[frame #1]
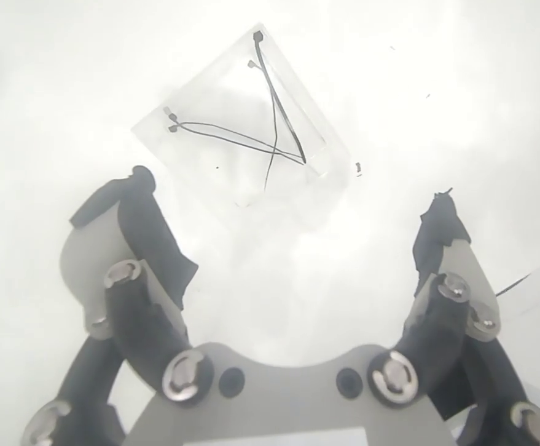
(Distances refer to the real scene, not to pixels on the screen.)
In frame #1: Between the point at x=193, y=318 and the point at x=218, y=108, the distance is 0.18 m.
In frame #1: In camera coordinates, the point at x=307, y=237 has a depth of 0.24 m.
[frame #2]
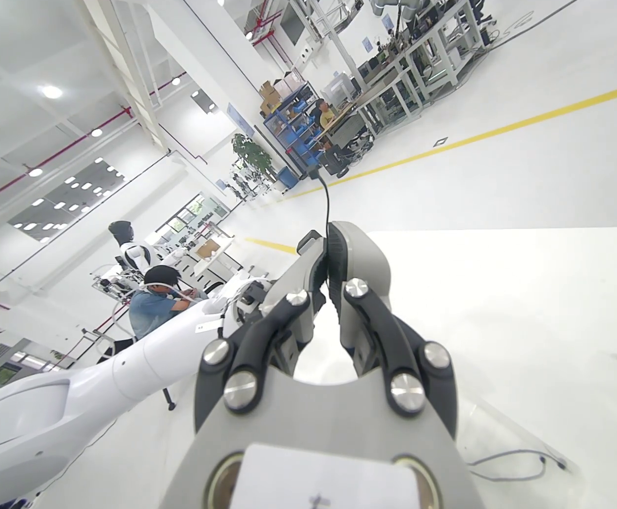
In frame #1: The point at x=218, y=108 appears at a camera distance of 0.19 m.
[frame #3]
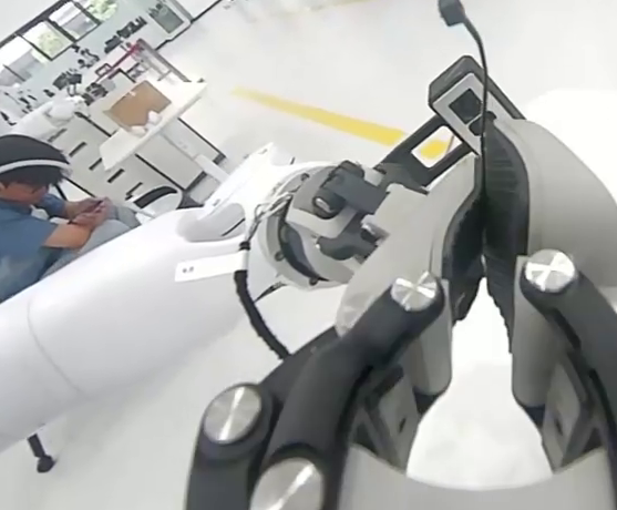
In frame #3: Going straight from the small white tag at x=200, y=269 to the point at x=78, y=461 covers 2.46 m.
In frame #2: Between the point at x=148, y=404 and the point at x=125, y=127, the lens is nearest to the point at x=148, y=404.
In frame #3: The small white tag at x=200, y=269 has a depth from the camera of 0.32 m.
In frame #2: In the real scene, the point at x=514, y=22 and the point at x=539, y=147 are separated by 3.37 m, point to point.
